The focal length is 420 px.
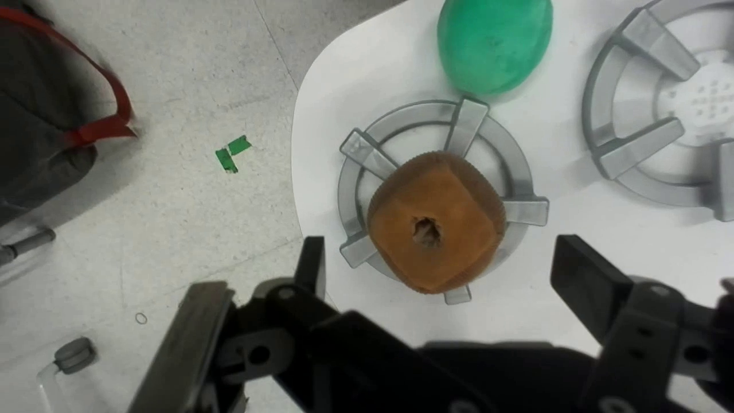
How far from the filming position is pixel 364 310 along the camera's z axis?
1.070 feet

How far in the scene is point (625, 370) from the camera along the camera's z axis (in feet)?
0.26

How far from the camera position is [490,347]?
97 mm

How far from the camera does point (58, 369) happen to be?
3.143ft

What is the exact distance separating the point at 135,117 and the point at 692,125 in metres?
0.85

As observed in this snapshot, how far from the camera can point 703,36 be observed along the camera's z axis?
245 mm

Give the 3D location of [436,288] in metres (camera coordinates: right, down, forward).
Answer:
(0.038, 0.044, 0.229)

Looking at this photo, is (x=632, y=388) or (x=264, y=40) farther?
(x=264, y=40)

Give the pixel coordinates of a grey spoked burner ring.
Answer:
[528,211]

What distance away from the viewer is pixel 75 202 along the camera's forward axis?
2.855 feet

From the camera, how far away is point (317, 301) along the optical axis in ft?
0.37

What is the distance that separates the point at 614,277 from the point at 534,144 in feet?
0.54

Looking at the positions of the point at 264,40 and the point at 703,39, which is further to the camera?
the point at 264,40

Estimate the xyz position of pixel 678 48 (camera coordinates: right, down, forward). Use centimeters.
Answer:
(16.9, -8.6, 22.8)

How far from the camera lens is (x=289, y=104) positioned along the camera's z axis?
752mm

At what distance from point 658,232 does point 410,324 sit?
18.2 cm

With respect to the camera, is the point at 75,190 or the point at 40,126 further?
the point at 75,190

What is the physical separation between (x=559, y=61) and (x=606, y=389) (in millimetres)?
238
